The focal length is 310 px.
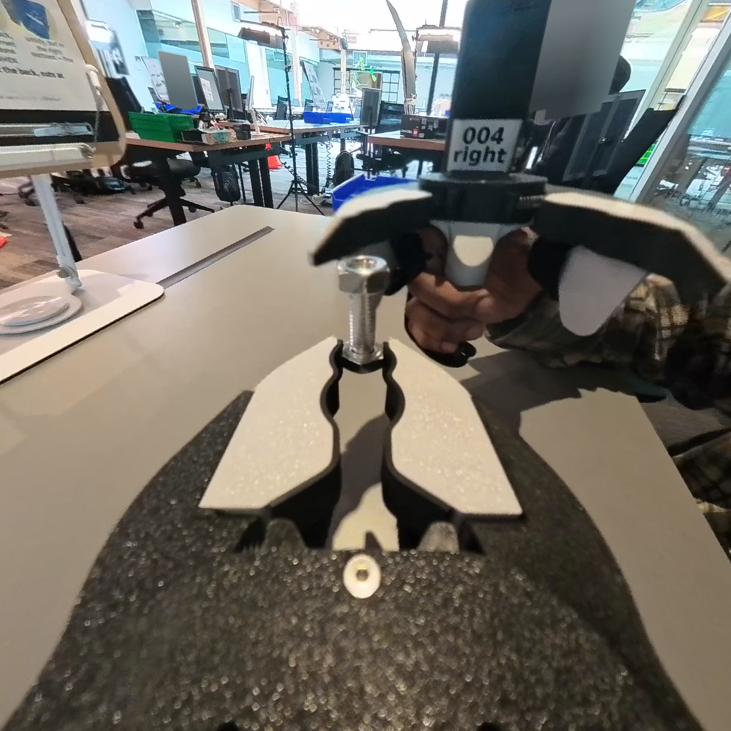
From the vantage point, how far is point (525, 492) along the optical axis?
0.221 feet

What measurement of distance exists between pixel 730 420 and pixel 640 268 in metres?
1.770

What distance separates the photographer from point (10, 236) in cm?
236.9

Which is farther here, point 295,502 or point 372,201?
point 372,201

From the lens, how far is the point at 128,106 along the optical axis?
257.9 cm

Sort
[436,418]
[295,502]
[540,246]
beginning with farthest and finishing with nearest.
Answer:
[540,246]
[436,418]
[295,502]

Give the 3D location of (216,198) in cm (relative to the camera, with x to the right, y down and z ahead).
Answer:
(-173.1, -193.9, 356.2)

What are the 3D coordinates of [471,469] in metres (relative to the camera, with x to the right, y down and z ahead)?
(0.025, 0.024, 0.072)

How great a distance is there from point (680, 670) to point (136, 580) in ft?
0.826

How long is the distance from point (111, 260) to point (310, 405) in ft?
1.899

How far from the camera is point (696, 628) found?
16.8 cm

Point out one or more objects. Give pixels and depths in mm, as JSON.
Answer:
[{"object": "counter", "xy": [166, 379], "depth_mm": 291}, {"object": "nut", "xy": [361, 273], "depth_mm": 98}, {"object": "bolt", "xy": [362, 312], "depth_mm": 109}]

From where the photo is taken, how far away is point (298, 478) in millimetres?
69

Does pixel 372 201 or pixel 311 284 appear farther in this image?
pixel 311 284

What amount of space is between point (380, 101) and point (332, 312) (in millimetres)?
4011

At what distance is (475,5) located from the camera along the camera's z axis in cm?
14.7

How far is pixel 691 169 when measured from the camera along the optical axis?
2.837m

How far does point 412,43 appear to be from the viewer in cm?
212.7
